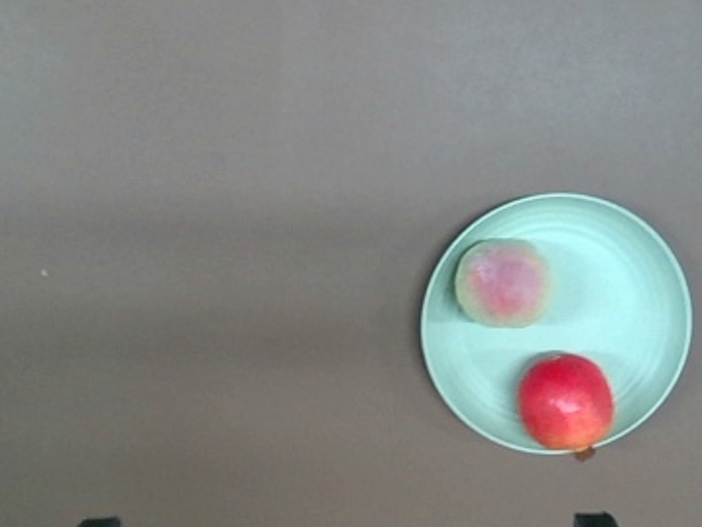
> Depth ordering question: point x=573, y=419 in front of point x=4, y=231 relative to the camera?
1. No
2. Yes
2.
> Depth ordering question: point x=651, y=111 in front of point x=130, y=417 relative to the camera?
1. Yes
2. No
1.
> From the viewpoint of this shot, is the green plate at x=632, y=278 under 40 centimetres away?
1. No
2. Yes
1.
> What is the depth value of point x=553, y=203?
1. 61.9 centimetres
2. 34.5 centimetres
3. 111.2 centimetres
1.
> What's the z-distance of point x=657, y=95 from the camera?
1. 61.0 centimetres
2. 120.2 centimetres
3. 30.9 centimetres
1.
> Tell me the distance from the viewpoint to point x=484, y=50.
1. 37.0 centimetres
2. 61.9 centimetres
2.
